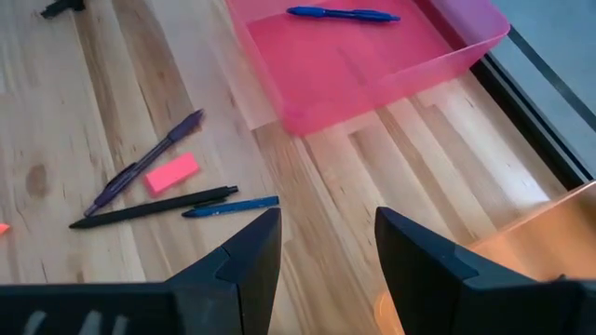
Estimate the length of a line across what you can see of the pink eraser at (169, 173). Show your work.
Real size: about 5.0 cm
Opposite edges: (146, 187), (194, 159)
Size in pixels = sqrt((194 - 146)^2 + (187 - 159)^2) = 56 px
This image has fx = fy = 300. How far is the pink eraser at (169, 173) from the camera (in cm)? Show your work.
Distance from the camera = focal length * real size / size in pixels = 300 * 5.0 / 56 = 26.8 cm
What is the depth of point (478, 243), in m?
0.284
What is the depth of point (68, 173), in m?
0.277
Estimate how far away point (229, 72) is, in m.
0.335
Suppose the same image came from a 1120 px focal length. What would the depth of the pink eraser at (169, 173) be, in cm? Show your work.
Distance from the camera = focal length * real size / size in pixels = 1120 * 5.0 / 56 = 100.0 cm
